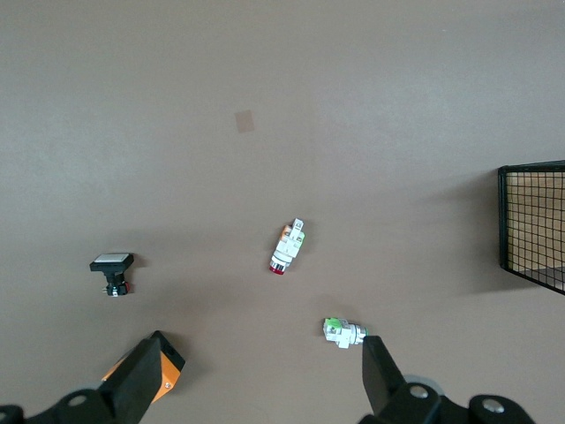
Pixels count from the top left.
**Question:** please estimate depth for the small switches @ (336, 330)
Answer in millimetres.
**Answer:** 497 millimetres.

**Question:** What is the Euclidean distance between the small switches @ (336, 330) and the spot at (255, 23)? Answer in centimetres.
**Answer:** 45.0 centimetres.

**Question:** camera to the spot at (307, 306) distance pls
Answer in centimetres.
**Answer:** 52.8 centimetres.

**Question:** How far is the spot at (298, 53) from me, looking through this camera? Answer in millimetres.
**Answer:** 478 millimetres.

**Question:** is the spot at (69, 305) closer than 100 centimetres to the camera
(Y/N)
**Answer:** Y.

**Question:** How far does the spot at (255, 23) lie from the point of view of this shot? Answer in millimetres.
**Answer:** 472 millimetres.

